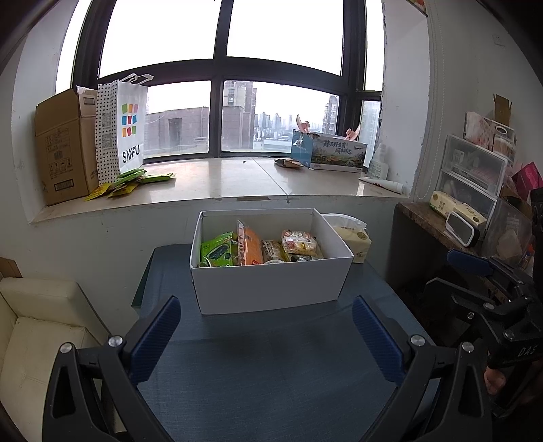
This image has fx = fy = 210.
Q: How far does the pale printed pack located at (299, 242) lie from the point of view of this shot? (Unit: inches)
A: Roughly 17.7 in.
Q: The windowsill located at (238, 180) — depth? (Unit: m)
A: Roughly 0.652 m.
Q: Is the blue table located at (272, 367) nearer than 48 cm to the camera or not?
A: Yes.
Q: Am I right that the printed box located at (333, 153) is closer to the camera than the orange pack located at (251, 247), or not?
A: No.
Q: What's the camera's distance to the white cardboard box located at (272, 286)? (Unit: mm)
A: Roughly 354 mm.
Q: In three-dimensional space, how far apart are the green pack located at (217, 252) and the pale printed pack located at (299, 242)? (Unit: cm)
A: Roughly 17.4 cm.
